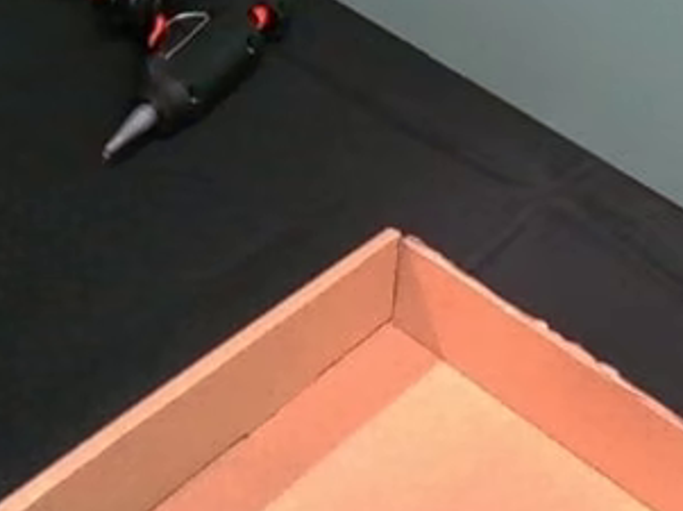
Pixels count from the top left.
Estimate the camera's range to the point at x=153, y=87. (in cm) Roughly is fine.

Roughly 36 cm

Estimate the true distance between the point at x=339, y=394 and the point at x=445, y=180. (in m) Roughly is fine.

Roughly 0.12 m

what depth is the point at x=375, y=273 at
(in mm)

Roughly 279 mm

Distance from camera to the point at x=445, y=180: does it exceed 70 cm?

Nope

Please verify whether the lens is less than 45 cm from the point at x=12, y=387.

Yep

